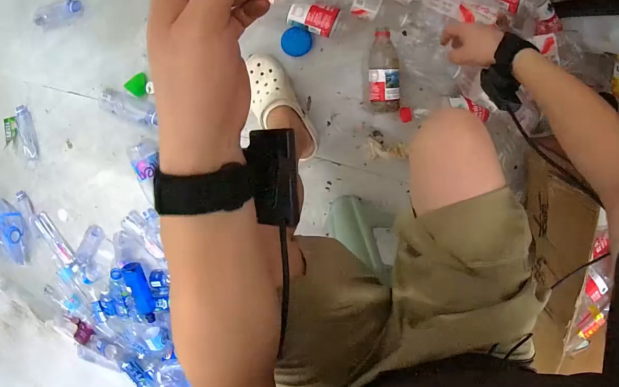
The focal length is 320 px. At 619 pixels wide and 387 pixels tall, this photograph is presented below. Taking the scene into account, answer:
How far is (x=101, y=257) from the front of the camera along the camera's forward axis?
2.636ft

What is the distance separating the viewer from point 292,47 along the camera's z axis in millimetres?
608

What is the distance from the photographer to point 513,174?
2.253 ft

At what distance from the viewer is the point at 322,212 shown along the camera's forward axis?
76.7cm

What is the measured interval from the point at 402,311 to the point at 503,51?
1.169 ft

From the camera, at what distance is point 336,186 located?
732 millimetres

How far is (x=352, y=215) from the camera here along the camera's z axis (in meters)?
0.697

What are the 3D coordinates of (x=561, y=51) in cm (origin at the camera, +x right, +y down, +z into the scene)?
(47.0, -27.6, 42.5)

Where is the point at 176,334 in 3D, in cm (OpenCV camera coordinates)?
(-10.4, 10.6, 21.4)

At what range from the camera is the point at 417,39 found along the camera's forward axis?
553 mm

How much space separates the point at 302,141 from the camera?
62.6cm

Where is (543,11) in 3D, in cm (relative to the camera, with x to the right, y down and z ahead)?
(44.8, -36.5, 43.0)

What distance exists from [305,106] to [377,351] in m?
0.497

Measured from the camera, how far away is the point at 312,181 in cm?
73.3
